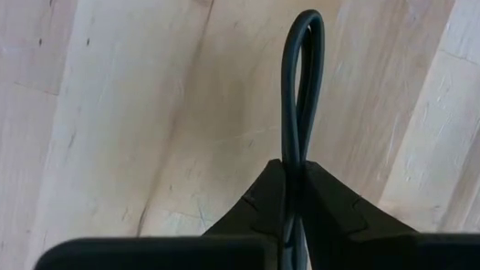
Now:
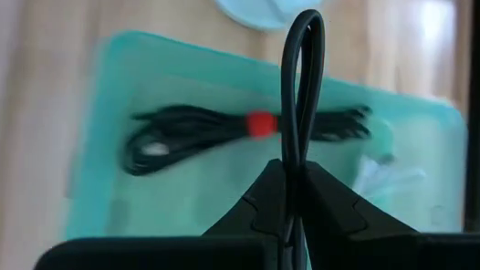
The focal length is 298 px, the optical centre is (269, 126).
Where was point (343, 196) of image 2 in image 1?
on the gripper
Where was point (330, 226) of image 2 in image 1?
on the gripper
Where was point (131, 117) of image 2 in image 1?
out of view
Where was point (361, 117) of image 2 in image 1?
out of view
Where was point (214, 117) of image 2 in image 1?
out of view
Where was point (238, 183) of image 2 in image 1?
out of view
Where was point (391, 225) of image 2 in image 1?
on the gripper
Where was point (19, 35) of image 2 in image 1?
out of view
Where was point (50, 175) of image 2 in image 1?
out of view
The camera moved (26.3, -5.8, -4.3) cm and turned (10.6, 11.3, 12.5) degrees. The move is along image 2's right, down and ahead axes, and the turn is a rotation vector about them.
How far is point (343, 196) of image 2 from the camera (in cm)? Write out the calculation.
Match in image 1: it moves with the camera, so can't triangulate
Depth by eye: about 7.6 cm
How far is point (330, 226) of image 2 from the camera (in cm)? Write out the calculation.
Match in image 1: it moves with the camera, so can't triangulate
Depth by eye: about 6.8 cm
